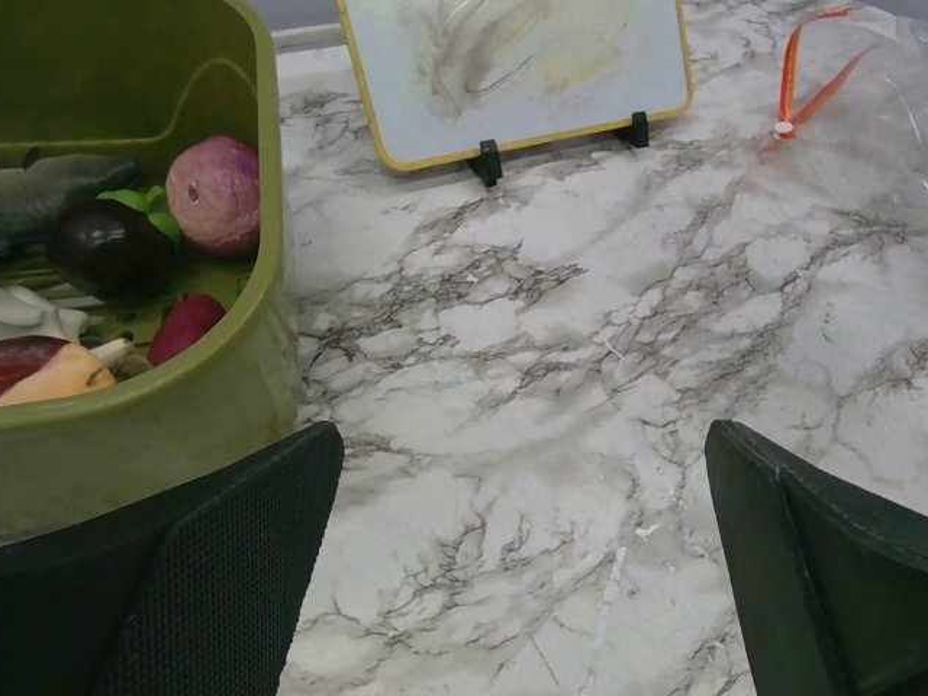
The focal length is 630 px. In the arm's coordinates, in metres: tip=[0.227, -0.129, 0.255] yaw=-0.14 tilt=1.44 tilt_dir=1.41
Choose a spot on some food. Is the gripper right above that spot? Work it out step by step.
Food: at (212, 174)
Spot straight below the gripper: (476, 620)
Gap right in the picture ≈ -0.178 m
Gap up in the picture ≈ 0.234 m
Picture right, in the arm's axes = (cos(yaw), sin(yaw)) = (cos(-0.14), sin(-0.14)) = (0.990, -0.140)
Picture up, in the arm's axes = (-sin(yaw), cos(yaw)) = (0.140, 0.990)
Move = gap right × picture right + gap up × picture up = -0.178 × (0.990, -0.140) + 0.234 × (0.140, 0.990) = (-0.143, 0.257) m
New position = tip + move = (0.227, -0.129) + (-0.143, 0.257) = (0.084, 0.128) m
Length of the move = √((-0.143)² + 0.257²) = 0.294 m
Lined up (within 0.02 m)? 0.294 ≥ 0.02, so no
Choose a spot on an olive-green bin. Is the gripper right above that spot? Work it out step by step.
Olive-green bin: at (126, 79)
Spot straight below the gripper: (476, 620)
Gap right in the picture ≈ -0.235 m
Gap up in the picture ≈ 0.286 m
Picture right, in the arm's axes = (cos(yaw), sin(yaw)) = (cos(-0.14), sin(-0.14)) = (0.990, -0.140)
Picture up, in the arm's axes = (-sin(yaw), cos(yaw)) = (0.140, 0.990)
Move = gap right × picture right + gap up × picture up = -0.235 × (0.990, -0.140) + 0.286 × (0.140, 0.990) = (-0.193, 0.316) m
New position = tip + move = (0.227, -0.129) + (-0.193, 0.316) = (0.034, 0.187) m
Length of the move = √((-0.193)² + 0.316²) = 0.370 m
Lined up (within 0.02 m)? 0.370 ≥ 0.02, so no
